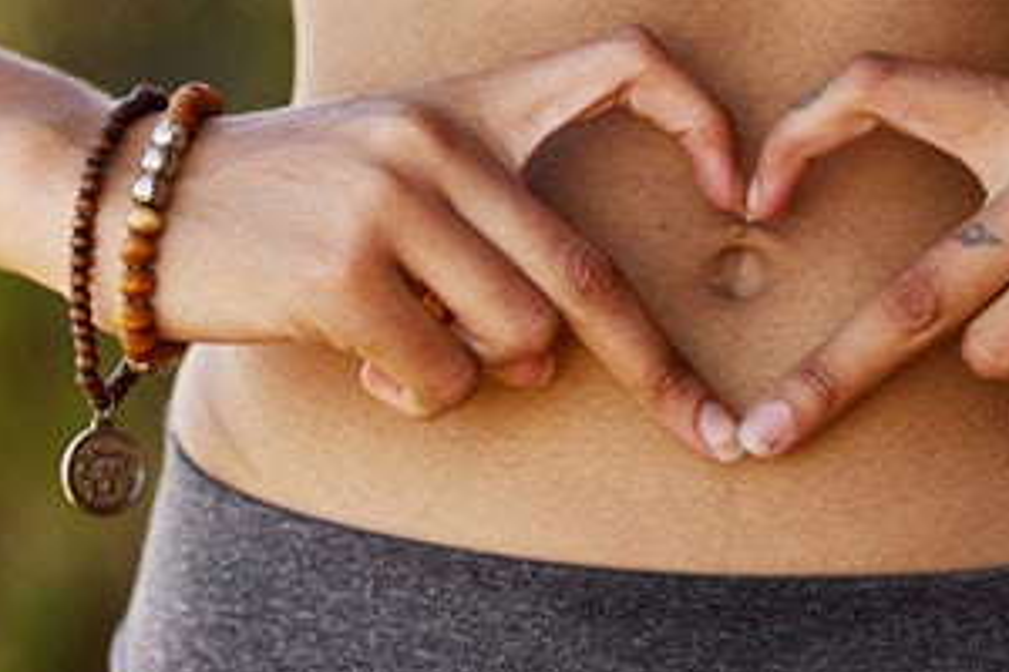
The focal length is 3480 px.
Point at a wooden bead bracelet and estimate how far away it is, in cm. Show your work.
Pixel: (139, 250)
Edge pixels: (92, 512), (153, 89)
Span in pixels = √((153 − 92)² + (512 − 89)²) = 427 px
Physical span ≈ 10.8 cm
Distance from the camera = focal length × physical span / span in pixels = 3480 × 10.8 / 427 = 88.0 cm
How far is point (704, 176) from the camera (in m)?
0.854
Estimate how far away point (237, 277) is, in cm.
84.4
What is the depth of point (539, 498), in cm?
85.6
